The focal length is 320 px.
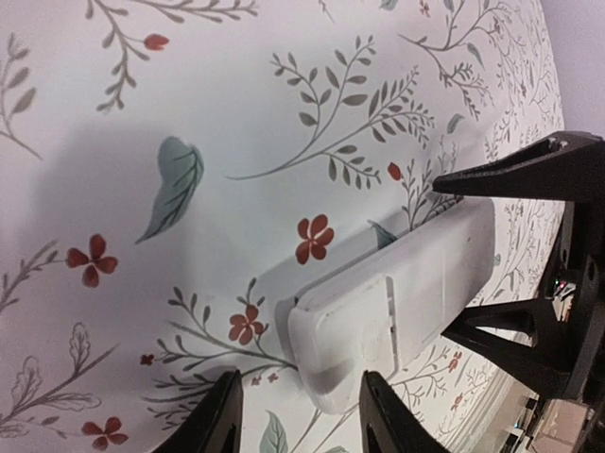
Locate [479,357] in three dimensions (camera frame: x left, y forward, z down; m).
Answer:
(-0.156, 0.233, 0.118)

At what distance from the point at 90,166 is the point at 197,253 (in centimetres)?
3.6

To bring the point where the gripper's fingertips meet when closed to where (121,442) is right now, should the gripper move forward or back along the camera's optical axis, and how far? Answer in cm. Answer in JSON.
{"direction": "back", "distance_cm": 1.9}

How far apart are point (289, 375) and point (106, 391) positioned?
0.210 feet

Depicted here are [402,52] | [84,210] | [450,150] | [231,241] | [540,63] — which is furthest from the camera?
[540,63]

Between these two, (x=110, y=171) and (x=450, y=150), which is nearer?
(x=110, y=171)

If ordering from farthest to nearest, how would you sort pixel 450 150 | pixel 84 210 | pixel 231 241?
pixel 450 150
pixel 231 241
pixel 84 210

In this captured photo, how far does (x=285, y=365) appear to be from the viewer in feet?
0.350

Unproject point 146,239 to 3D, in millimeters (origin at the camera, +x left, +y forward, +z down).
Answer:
(39, 76, 5)

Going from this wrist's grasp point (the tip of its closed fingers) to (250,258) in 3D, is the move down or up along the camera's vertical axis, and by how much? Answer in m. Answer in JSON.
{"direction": "up", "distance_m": 0.042}

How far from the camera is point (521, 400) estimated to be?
1.613 ft

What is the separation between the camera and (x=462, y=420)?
0.247 meters

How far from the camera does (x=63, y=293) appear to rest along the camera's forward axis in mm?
63

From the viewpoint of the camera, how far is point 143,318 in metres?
0.076

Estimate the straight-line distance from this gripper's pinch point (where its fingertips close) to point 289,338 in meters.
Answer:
0.019

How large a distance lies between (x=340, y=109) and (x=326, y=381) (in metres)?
0.092

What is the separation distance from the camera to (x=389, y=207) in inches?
5.06

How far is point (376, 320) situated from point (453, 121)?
0.379 feet

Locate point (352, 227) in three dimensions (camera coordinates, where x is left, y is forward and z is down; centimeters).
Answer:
(-1.9, 11.7, 0.2)

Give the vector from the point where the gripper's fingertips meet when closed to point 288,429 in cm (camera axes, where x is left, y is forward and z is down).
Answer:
(0.5, 1.9, 3.2)

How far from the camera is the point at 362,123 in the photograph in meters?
0.114

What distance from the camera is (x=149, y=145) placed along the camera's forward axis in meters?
0.073

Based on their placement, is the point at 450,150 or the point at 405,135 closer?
the point at 405,135

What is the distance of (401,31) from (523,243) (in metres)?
0.250

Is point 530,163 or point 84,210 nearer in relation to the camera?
point 84,210

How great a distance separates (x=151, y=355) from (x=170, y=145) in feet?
0.189

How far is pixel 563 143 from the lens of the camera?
10.9cm
